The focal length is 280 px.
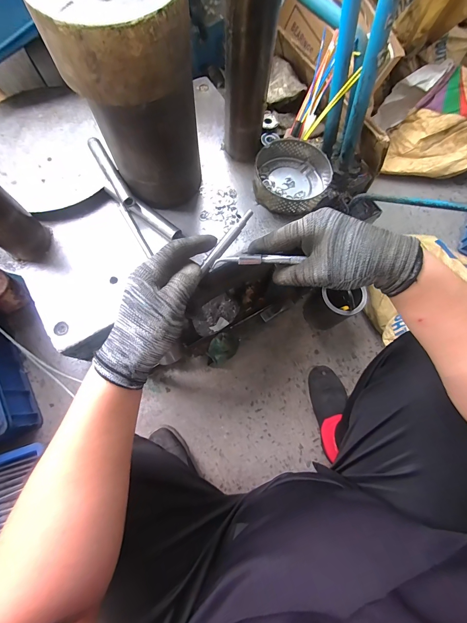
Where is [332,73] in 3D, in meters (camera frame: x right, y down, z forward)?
(0.167, -0.400, 0.474)

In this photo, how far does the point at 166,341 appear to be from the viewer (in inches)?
10.80

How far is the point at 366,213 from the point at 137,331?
68.1 centimetres

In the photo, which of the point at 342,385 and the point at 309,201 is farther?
the point at 342,385

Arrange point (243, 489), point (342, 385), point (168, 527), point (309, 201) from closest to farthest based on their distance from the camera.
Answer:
point (168, 527)
point (309, 201)
point (243, 489)
point (342, 385)

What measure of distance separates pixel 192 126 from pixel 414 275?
35.4cm

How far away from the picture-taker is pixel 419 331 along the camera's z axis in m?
0.31

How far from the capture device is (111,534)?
28.2cm

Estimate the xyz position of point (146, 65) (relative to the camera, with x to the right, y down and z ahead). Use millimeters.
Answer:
(-83, -235, 270)

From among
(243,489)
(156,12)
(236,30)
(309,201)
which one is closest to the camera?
(156,12)

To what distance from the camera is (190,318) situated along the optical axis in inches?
31.61

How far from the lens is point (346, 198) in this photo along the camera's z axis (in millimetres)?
612

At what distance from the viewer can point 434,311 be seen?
276 millimetres

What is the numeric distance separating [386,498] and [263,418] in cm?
44.0

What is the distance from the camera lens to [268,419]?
2.665ft

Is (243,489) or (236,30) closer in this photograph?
(236,30)

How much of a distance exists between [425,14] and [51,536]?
4.524 ft

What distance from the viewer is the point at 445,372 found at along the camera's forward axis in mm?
315

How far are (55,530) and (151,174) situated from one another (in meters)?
0.42

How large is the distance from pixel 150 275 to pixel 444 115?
1.22 metres

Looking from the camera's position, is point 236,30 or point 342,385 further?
point 342,385

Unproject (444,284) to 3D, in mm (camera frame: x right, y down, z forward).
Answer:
(203, -26, 273)

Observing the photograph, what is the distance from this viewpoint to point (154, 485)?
38.3cm
